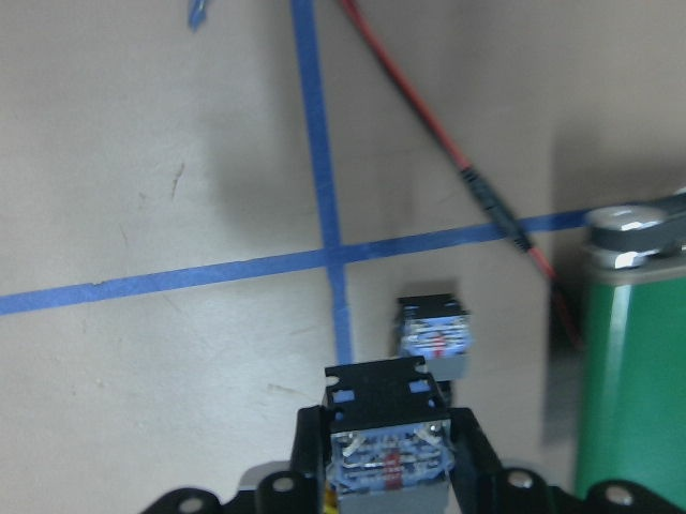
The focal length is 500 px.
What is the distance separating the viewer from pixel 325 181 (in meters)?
0.250

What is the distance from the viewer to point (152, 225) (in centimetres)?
24.3

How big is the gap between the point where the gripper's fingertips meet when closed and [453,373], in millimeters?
113

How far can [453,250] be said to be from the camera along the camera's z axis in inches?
10.75

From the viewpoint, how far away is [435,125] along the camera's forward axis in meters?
0.246

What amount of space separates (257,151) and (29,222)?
0.113 metres

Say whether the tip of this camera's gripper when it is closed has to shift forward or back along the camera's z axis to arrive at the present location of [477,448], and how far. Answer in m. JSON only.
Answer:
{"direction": "back", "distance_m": 0.032}

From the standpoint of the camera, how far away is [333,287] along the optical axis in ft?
0.885

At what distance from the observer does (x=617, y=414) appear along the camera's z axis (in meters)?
0.238

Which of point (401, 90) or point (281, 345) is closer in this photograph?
point (401, 90)

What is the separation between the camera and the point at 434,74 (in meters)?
0.240

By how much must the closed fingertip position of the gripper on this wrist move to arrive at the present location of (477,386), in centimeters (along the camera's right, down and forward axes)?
(6.8, 2.0, 14.4)

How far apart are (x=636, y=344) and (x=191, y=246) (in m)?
0.215

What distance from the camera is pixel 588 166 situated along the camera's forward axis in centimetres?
26.9

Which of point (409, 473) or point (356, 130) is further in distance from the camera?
point (356, 130)

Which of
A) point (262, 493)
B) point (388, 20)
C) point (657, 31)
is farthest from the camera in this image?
point (657, 31)

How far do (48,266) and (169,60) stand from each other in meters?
0.116

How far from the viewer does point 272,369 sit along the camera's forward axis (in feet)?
0.920

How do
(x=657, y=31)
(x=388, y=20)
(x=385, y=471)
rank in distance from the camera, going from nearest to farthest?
1. (x=385, y=471)
2. (x=388, y=20)
3. (x=657, y=31)

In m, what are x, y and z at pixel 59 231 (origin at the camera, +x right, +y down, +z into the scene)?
(-0.137, -0.013, 0.238)

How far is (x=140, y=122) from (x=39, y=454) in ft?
0.637

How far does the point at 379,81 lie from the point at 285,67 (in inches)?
1.77

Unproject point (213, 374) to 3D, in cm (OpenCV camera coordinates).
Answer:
(-7.3, 6.4, 27.6)

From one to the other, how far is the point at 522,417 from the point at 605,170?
0.520 ft

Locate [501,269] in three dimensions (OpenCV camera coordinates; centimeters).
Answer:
(8.8, 0.6, 28.1)

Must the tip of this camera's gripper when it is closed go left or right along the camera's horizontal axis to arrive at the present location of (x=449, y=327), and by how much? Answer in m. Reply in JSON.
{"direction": "right", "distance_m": 0.041}

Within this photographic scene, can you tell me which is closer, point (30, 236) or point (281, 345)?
point (30, 236)
